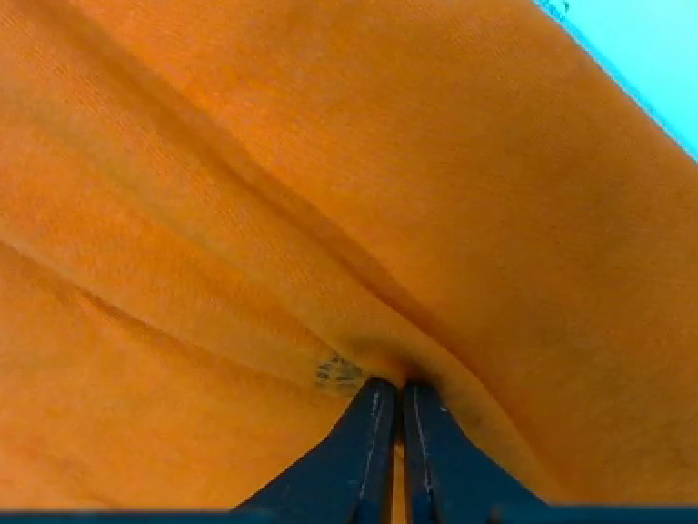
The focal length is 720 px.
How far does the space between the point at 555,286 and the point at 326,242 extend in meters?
0.045

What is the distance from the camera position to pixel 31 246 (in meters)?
0.140

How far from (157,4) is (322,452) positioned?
0.080 m

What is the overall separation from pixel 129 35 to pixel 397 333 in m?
0.071

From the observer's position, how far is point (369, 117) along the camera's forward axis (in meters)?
0.129

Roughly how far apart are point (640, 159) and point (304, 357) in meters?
0.074

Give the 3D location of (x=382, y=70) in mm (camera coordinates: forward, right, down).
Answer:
(126, 6, -33)

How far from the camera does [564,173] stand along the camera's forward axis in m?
0.129

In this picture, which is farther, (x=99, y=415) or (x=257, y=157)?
(x=99, y=415)

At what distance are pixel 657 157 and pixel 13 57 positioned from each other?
114 millimetres

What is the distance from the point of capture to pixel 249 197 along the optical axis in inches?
5.27

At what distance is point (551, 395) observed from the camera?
143mm

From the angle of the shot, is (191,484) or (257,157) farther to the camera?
(191,484)

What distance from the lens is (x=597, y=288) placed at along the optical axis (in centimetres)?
13.5

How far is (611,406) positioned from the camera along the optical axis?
14.3 cm

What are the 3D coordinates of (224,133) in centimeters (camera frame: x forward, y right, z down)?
(13.2, -2.2, -2.3)

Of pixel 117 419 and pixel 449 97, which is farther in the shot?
pixel 117 419

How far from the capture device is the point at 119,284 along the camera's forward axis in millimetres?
140

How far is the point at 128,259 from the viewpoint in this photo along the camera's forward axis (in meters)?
0.138

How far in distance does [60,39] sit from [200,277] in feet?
0.156

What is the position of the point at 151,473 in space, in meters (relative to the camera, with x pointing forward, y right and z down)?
(0.156, -0.043, 0.046)
